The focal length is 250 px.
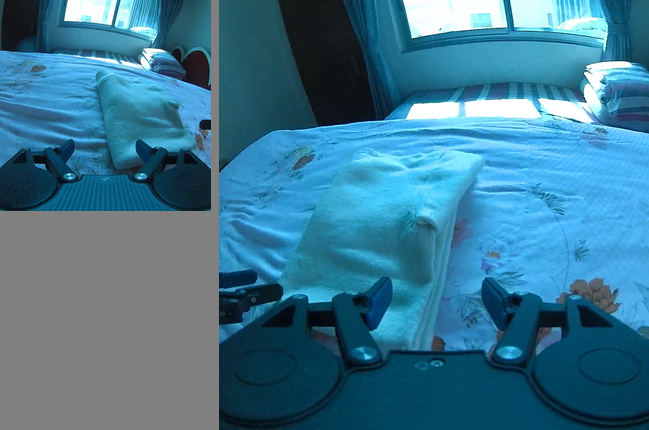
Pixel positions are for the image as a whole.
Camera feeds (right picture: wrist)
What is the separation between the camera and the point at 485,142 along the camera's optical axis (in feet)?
1.294

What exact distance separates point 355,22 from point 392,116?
967 millimetres

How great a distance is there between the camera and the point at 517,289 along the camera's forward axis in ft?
0.667

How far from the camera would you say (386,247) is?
0.761 feet

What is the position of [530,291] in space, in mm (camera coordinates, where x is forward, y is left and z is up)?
(199, -85, -67)

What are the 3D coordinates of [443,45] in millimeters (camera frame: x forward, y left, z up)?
(1564, -63, 1303)

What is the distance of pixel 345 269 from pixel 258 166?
573mm

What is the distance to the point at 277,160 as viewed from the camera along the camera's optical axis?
1.859ft

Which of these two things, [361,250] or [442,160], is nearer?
[361,250]

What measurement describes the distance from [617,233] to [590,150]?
186 mm

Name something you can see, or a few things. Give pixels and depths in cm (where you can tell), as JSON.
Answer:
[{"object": "window", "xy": [504, 16]}, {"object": "folded garment", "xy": [385, 231], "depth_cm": 24.0}, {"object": "sheet", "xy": [576, 215], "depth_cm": 25.1}, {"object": "striped mattress strip", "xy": [496, 96], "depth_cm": 144.5}]

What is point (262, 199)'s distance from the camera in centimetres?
43.4

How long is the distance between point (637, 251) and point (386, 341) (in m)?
0.260

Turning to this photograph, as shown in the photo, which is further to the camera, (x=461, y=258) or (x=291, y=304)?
(x=461, y=258)

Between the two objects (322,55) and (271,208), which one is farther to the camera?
(322,55)

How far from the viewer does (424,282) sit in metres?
0.199

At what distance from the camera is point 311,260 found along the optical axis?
0.239 meters

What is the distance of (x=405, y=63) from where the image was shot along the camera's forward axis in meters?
1.728
